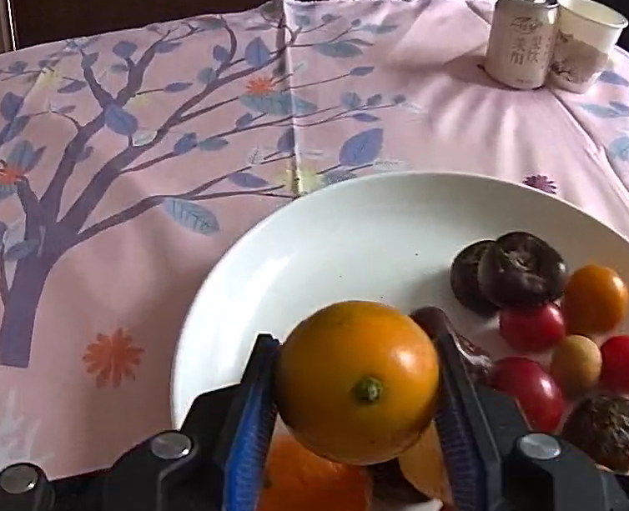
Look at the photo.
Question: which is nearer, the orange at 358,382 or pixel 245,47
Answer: The orange at 358,382 sits closer.

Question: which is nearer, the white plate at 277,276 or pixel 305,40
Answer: The white plate at 277,276 sits closer.

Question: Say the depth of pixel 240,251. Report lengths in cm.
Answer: 24.8 centimetres or so.

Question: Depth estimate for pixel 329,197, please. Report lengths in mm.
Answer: 280 millimetres, roughly.

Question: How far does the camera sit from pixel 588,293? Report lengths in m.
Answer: It's about 0.228 metres away.

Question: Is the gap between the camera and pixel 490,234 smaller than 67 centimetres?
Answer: yes

